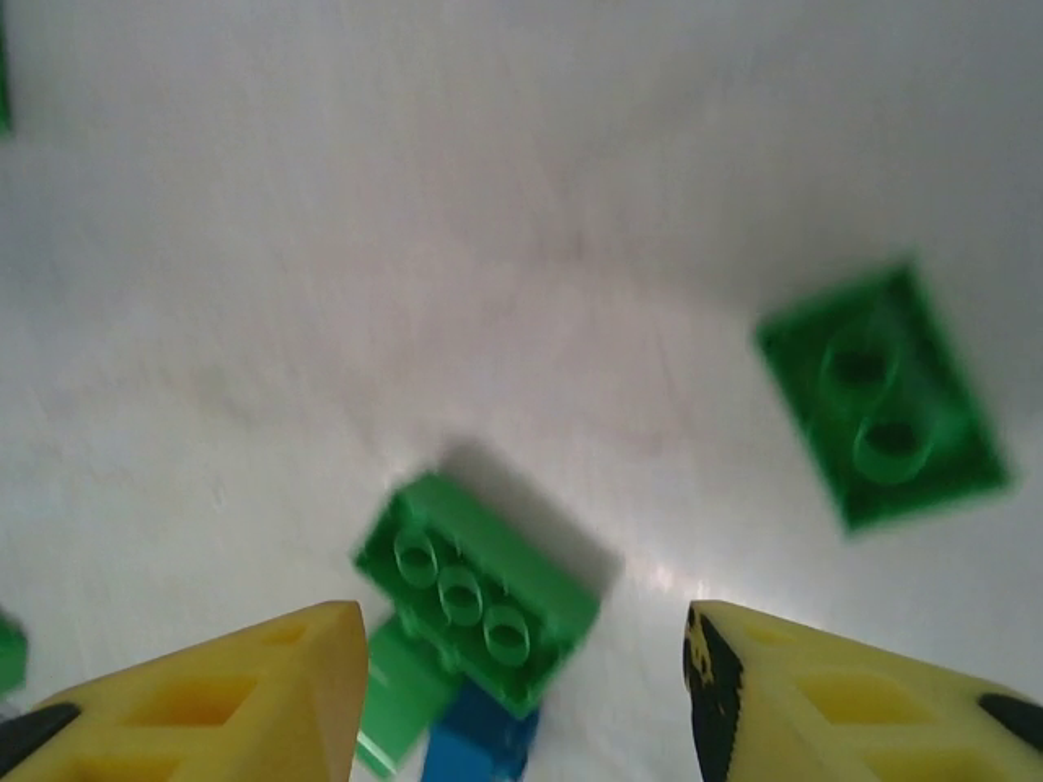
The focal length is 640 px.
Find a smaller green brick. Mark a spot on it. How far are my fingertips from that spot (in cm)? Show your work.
Where the fingertips would meet: pixel (524, 634), depth: about 9.3 cm
Smaller green brick: pixel (880, 396), depth: about 12.5 cm
Ahead = object depth - fingertip depth = 12.5 - 9.3 = 3.2 cm
Right of the fingertips: about 7.0 cm
Down from the fingertips: about -3.4 cm
Total distance = sqrt(ahead^2 + right^2 + down^2) = sqrt(3.2^2 + 7.0^2 + (-3.4)^2) = 8.4 cm
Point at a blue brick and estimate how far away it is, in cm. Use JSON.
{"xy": [481, 748], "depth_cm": 17.3}
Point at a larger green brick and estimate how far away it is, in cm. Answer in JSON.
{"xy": [481, 592], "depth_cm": 17.0}
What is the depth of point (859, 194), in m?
0.138
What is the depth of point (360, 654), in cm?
9.1
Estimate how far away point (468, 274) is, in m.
0.177
